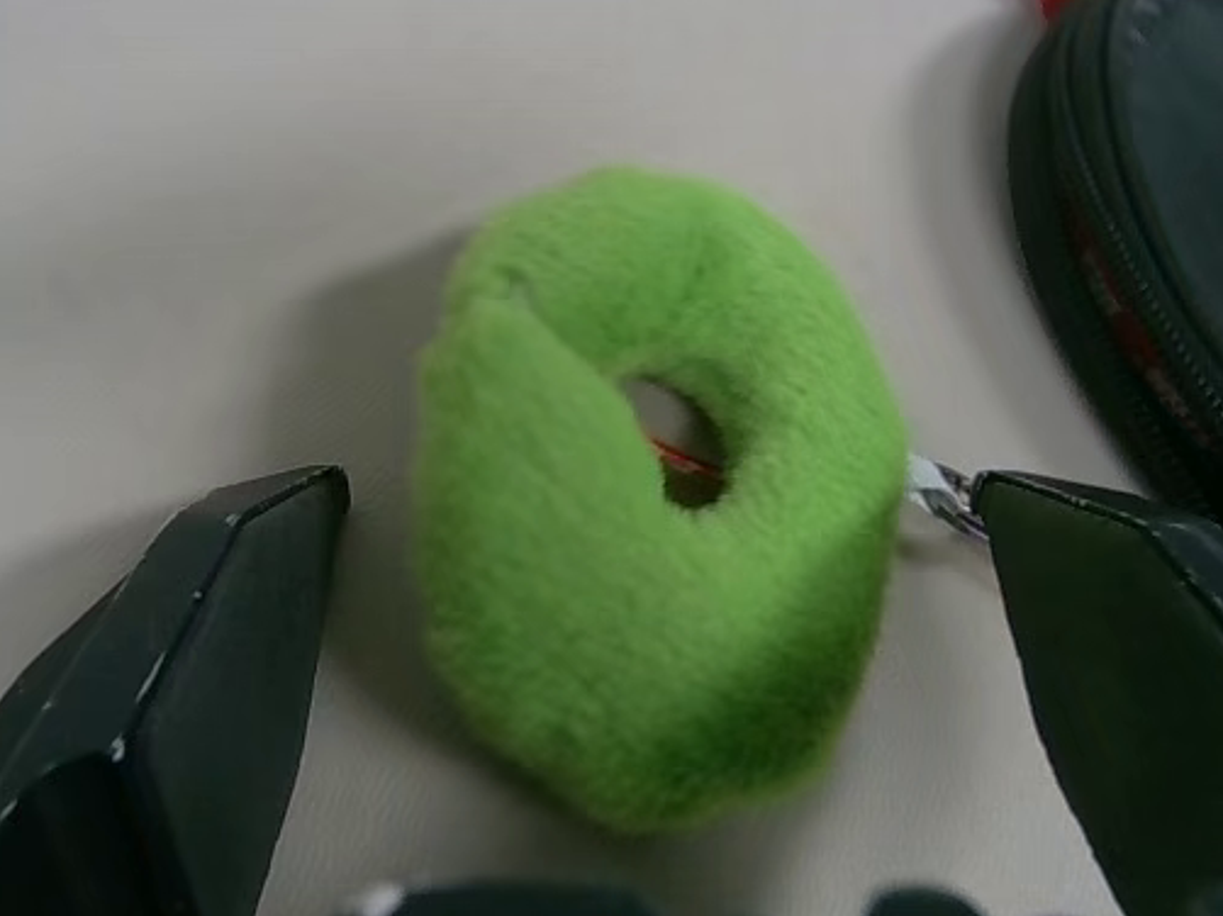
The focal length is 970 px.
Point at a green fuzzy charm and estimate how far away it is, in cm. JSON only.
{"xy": [654, 654], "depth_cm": 8.7}
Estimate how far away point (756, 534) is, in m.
0.096
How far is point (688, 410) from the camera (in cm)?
12.0
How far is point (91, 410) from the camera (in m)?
0.104
